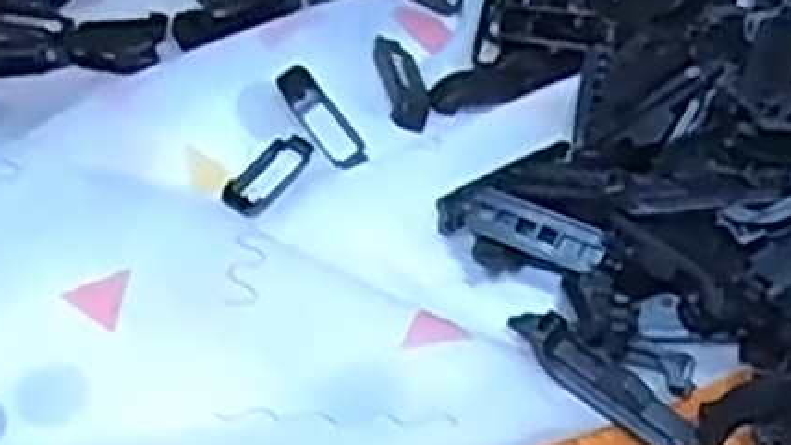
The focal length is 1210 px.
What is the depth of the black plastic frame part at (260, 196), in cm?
53.3
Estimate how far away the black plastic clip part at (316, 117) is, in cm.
54.6
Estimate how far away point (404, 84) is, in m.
0.567
